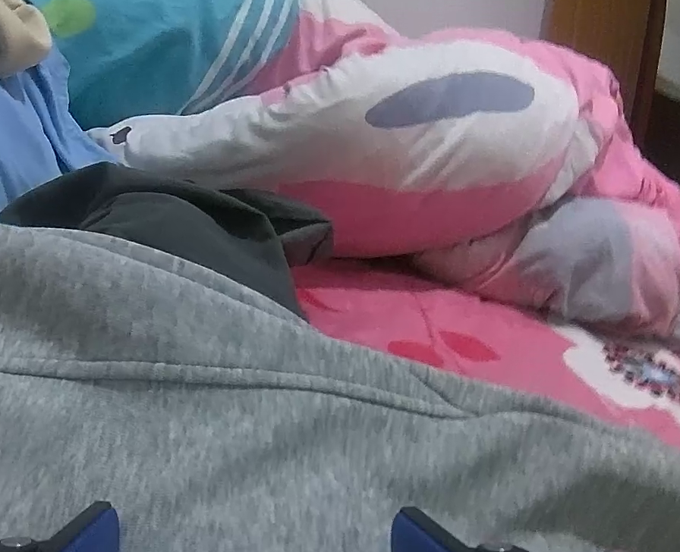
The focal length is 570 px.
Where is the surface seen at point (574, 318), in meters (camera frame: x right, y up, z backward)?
(0.249, -0.036, -0.563)

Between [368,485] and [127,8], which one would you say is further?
[127,8]

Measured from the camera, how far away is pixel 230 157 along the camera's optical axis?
42.3 centimetres

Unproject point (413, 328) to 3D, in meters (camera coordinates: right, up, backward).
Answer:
(0.058, -0.040, -0.442)

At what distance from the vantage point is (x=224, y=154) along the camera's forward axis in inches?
16.59

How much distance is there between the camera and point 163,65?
0.507m

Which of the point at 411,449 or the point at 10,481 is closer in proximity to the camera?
the point at 10,481

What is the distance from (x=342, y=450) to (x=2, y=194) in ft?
0.831

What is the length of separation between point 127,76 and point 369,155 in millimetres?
238

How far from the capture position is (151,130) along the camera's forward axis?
17.23 inches

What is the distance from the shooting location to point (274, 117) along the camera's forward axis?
0.422 m

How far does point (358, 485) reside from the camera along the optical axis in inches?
6.40

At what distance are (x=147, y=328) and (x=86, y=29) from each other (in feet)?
1.331

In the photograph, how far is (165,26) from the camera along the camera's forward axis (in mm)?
496

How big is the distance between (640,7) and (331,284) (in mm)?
2645

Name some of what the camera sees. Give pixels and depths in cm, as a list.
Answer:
- pink bedspread [477,337]: 46.1 cm
- quilt [401,117]: 46.4 cm
- grey garment [97,382]: 15.6 cm

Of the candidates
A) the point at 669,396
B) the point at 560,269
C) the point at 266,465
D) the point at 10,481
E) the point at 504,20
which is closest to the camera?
the point at 10,481

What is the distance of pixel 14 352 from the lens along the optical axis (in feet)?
0.487
